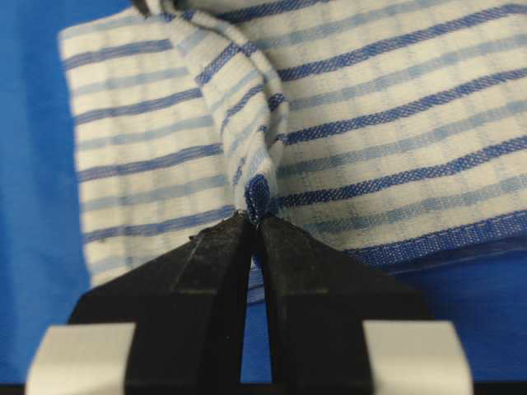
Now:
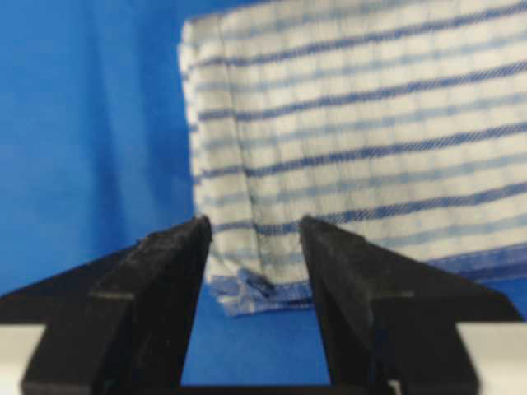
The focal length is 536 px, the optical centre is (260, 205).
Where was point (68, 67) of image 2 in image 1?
out of view
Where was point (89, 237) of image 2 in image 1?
out of view
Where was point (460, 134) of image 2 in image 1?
[364, 119]
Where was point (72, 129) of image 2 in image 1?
out of view
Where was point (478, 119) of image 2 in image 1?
[383, 103]
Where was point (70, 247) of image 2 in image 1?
out of view
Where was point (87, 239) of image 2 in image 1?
out of view
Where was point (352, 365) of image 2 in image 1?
on the gripper
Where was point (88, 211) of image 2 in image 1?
out of view
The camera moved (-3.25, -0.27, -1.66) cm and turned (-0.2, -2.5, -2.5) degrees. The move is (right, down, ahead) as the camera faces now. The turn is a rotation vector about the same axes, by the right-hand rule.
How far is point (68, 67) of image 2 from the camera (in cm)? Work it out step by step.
In image 1: out of view, so can't triangulate
Depth ~ 27.5 cm
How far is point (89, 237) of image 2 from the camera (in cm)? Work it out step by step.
In image 1: out of view, so can't triangulate
Depth ~ 24.8 cm
